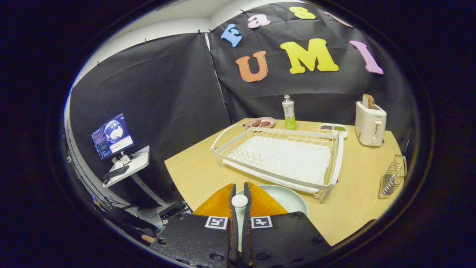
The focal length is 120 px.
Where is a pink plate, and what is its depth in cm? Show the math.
Location: (260, 123)
Edge pixels: (247, 122), (275, 122)
Span in pixels = 275 - 247 = 28 px
Actual span ≈ 20.0 cm
Distance = focal length * actual span / span in pixels = 120 * 20.0 / 28 = 85.7 cm
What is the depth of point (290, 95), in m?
0.76
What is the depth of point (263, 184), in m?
0.32
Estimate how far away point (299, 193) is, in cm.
24.7
